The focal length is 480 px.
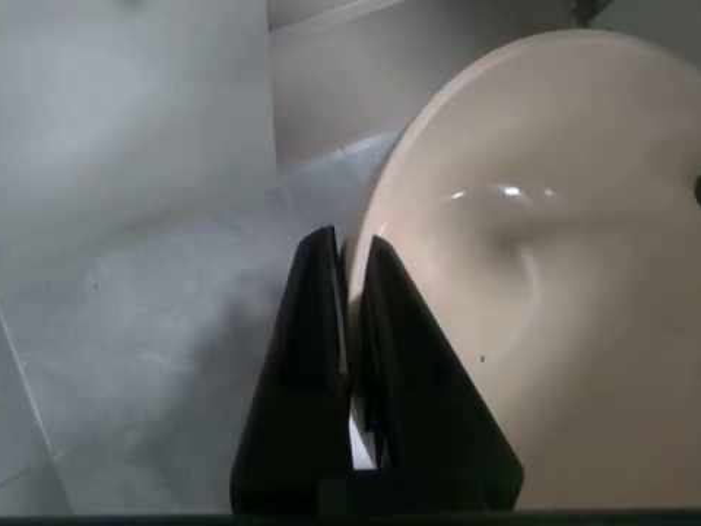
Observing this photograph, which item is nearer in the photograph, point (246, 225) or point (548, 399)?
point (548, 399)

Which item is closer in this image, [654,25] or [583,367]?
[583,367]

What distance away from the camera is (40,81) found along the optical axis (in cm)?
22.9

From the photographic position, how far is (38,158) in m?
0.30

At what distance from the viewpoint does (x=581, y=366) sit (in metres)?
0.19

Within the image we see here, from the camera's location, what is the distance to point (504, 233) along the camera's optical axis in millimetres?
193

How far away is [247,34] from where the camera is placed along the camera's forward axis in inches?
10.86

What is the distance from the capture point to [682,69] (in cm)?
13.9

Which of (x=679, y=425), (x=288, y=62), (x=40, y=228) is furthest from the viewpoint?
(x=288, y=62)

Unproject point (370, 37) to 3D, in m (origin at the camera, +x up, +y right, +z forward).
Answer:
(0.305, 0.025, 0.650)

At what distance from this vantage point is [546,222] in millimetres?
192

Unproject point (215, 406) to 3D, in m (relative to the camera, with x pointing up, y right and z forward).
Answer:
(-0.217, -0.205, 0.702)

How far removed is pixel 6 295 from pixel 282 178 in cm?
41.6

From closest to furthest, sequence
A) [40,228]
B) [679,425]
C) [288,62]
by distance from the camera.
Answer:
[679,425] → [40,228] → [288,62]

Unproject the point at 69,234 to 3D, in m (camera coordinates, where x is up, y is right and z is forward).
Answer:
(0.031, -0.300, 0.483)

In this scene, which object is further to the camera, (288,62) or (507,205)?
(288,62)

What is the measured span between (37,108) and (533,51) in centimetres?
25.4

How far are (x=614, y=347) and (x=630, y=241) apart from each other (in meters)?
0.04

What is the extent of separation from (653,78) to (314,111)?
1.729ft

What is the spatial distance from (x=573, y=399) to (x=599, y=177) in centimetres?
8.2

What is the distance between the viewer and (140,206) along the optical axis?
1.646 ft

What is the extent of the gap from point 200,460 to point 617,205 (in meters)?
0.69

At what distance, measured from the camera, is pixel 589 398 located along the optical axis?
183 millimetres
